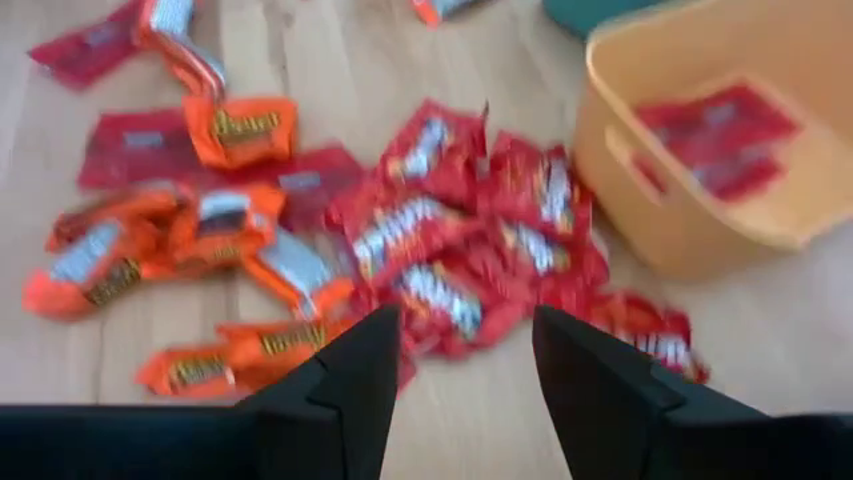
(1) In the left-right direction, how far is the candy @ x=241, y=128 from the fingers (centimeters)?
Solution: 13.2 cm left.
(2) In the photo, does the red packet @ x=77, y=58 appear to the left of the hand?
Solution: Yep.
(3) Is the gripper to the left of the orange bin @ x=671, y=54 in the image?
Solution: Yep.
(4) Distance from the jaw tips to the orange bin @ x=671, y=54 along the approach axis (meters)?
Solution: Roughly 0.202 m.
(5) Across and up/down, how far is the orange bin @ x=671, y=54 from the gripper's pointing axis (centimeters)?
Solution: 14.3 cm right, 7.2 cm up.
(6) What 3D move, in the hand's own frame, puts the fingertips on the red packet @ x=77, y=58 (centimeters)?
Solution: 27.7 cm left, 7.2 cm up, 25.8 cm forward.
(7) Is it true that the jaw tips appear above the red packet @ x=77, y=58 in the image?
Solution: Nope.
